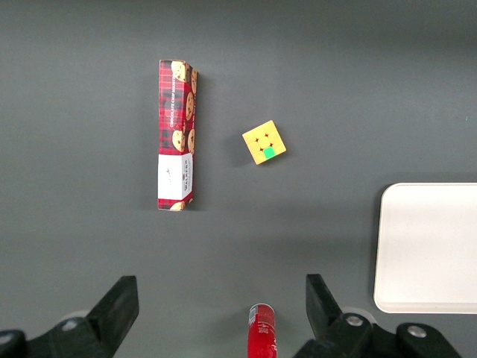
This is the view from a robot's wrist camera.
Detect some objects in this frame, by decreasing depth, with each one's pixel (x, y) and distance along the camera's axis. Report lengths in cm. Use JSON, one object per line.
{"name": "white plastic tray", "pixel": [426, 262], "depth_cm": 56.6}
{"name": "yellow puzzle cube", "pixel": [264, 142], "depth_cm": 47.8}
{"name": "red cylindrical can", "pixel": [261, 337], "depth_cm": 47.6}
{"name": "red cookie box", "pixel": [177, 80], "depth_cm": 43.4}

